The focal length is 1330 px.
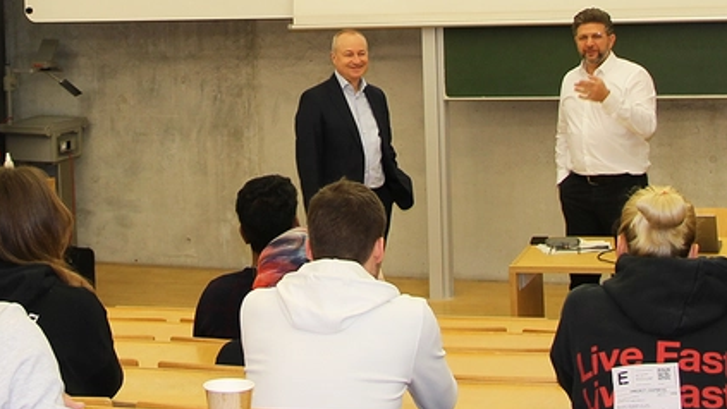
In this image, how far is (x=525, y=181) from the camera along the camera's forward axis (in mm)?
8280

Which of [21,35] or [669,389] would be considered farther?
[21,35]

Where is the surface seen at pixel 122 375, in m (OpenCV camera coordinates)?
(-0.65, 0.46, 3.56)

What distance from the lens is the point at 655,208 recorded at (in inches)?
128

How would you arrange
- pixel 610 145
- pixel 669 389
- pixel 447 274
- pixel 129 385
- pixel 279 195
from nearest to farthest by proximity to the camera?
pixel 669 389, pixel 129 385, pixel 279 195, pixel 610 145, pixel 447 274

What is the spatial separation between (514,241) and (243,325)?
17.5 feet

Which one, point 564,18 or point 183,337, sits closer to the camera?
point 183,337

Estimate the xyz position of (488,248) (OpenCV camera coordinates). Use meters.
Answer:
(0.79, 0.28, 8.44)

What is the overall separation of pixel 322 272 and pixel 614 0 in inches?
185

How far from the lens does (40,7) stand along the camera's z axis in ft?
27.9

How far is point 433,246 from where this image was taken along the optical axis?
7.94 metres

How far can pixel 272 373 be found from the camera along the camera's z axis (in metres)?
3.06

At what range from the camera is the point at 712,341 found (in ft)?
9.86

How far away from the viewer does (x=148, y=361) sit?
13.8 ft

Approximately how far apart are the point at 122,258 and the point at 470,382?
5.97 m

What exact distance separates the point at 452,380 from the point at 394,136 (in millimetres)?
5471

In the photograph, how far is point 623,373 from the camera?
119 inches

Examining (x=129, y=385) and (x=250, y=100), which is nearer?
(x=129, y=385)

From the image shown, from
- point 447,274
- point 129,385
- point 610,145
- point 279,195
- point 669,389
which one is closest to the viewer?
point 669,389

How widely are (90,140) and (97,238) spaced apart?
2.29ft

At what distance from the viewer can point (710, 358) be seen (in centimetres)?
300

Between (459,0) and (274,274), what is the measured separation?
13.0 feet

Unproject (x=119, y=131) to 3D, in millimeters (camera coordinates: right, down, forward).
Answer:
(-1673, -501, 9099)
